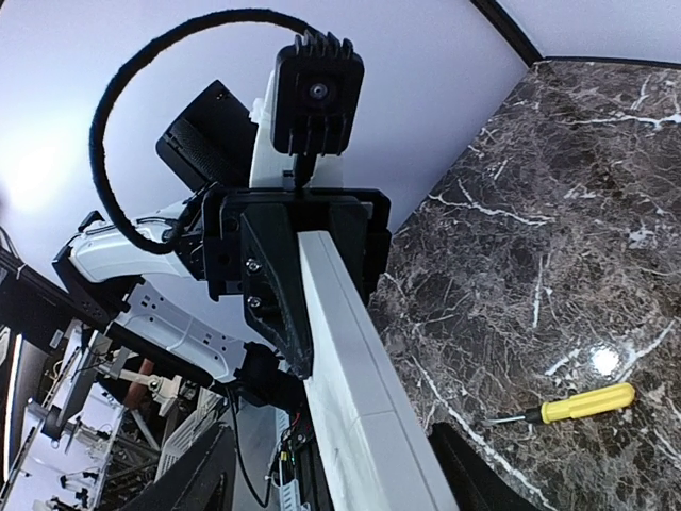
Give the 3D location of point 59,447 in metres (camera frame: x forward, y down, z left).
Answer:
(2.395, 1.759, 2.503)

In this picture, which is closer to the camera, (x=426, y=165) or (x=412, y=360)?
(x=412, y=360)

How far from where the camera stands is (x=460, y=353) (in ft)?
1.281

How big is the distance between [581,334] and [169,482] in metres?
0.341

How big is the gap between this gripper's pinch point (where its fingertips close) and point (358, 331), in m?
0.033

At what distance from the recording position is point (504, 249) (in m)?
0.417

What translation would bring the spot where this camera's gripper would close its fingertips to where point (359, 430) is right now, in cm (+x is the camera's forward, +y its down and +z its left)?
(-1.7, -1.2, -0.6)

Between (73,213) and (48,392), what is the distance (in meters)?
3.737

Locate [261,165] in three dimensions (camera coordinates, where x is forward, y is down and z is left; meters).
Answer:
(0.187, -0.048, 0.037)

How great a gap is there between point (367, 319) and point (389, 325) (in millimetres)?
438

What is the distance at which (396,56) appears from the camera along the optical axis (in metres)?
0.579

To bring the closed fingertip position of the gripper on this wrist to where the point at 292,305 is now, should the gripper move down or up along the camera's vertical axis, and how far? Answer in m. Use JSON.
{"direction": "up", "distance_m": 0.034}

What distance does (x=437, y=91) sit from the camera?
614mm

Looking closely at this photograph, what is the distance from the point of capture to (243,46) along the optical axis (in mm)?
536

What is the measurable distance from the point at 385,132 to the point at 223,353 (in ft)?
1.536

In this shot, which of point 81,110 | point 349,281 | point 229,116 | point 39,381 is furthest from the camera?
point 39,381

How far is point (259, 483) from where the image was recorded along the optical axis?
557 millimetres

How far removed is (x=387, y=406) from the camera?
81 mm

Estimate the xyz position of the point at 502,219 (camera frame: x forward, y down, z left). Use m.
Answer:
(0.445, -0.049, -0.228)

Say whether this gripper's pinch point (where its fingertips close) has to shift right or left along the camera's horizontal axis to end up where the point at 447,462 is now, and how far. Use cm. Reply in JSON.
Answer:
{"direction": "right", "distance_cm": 2.8}

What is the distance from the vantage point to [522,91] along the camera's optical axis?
544mm

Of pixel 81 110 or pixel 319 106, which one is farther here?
pixel 81 110

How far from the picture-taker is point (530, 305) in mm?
344

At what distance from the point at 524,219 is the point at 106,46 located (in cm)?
72.2

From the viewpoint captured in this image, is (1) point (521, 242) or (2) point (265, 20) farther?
(1) point (521, 242)

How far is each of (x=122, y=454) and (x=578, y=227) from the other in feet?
12.862

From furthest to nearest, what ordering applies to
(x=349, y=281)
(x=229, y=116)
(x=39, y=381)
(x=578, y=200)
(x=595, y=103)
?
(x=39, y=381) → (x=595, y=103) → (x=578, y=200) → (x=229, y=116) → (x=349, y=281)
